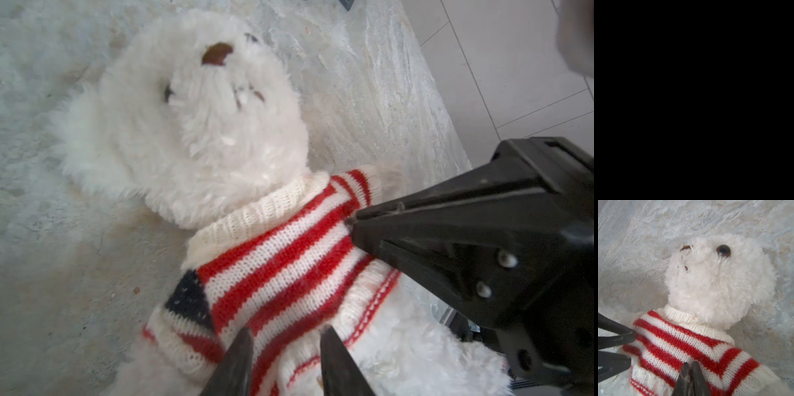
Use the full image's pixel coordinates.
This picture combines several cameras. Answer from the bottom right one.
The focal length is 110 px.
How far is the red-and-white striped sweater @ (681, 341) from where the picture was taken (centimeters)?
=> 10.2
Distance from camera: which is greater, the point at (648, 301) or the point at (793, 375)?
=> point at (648, 301)
Depth-wise, the point at (658, 343) or the point at (748, 261): which comes first?
=> point at (658, 343)
What's the camera depth reading for the point at (681, 333) (centimeters)?
=> 10.5
i need the depth for the point at (696, 361)
Use centimeters.
=> 9.0
